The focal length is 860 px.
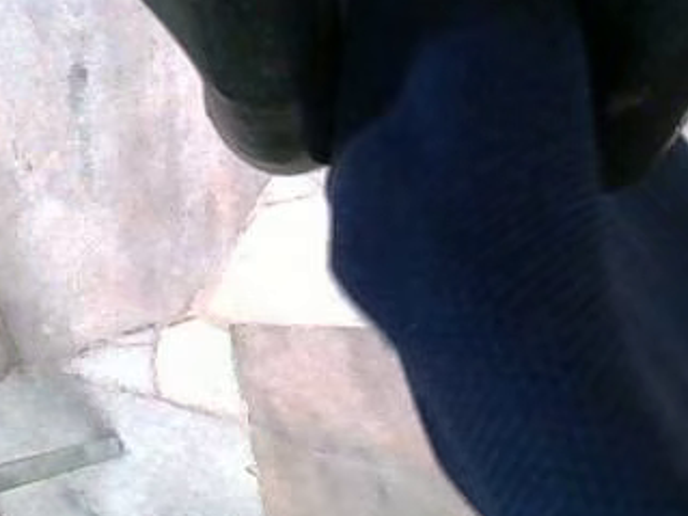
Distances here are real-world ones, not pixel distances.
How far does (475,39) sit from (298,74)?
0.015 m

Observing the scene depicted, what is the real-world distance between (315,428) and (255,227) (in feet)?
0.713

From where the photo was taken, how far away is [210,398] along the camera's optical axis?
845 millimetres

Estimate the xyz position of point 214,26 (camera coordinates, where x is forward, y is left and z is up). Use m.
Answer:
(0.066, 0.010, 0.018)

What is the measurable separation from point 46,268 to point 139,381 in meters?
0.136

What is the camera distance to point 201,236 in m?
0.776

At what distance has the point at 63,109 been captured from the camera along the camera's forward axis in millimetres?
731

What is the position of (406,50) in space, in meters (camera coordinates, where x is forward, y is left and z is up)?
(0.072, -0.005, 0.018)

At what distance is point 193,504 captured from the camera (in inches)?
35.26

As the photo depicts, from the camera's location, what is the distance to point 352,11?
3.16 inches

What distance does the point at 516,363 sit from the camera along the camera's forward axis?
6.3cm

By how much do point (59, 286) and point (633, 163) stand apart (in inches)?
30.27

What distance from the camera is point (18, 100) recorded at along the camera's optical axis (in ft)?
2.394

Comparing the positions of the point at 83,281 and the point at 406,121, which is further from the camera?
the point at 83,281

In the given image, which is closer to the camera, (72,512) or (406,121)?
(406,121)

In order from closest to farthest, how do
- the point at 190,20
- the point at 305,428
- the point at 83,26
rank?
the point at 190,20 → the point at 83,26 → the point at 305,428

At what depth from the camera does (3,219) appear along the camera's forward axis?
77.8cm

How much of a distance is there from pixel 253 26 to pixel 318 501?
0.866 metres

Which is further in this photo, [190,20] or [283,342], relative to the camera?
[283,342]

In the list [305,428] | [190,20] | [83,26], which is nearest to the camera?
[190,20]

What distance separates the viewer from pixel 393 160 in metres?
0.069

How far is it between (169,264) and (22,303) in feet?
0.465

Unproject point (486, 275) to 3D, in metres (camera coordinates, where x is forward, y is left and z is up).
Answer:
(0.061, -0.010, -0.001)
